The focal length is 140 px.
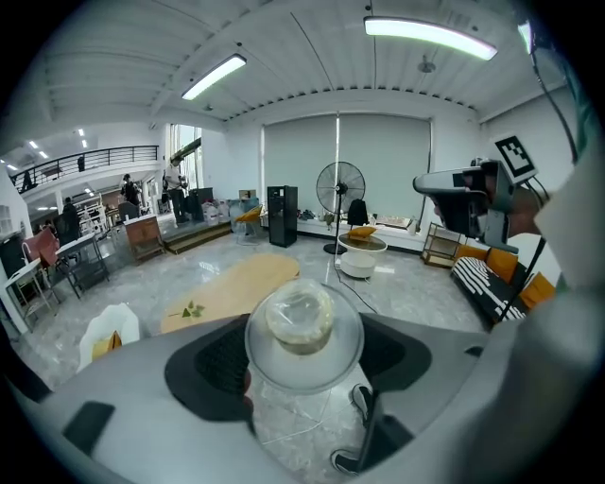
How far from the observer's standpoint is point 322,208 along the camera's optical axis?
10.056 feet

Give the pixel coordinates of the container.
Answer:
(303, 336)

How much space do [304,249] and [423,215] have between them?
2.436 m

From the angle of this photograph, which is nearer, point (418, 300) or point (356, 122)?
point (418, 300)

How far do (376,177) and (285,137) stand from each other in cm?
219.2

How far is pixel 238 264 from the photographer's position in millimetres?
1115

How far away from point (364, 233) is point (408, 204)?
1.612 m

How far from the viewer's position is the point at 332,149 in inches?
102.57

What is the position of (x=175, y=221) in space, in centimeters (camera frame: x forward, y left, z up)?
(353.1, 390.7, 63.1)

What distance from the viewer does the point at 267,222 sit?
3.593m

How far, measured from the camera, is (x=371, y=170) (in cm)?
251.3

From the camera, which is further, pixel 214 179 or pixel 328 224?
pixel 214 179

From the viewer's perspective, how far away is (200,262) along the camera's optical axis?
201.7 cm

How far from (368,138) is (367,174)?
73.4 cm

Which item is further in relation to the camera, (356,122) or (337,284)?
(356,122)

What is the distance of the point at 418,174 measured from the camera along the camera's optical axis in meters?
2.175

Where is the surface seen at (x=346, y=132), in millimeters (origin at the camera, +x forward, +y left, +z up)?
(2424, -894, 2225)

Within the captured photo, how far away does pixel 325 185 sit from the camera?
2.240 metres
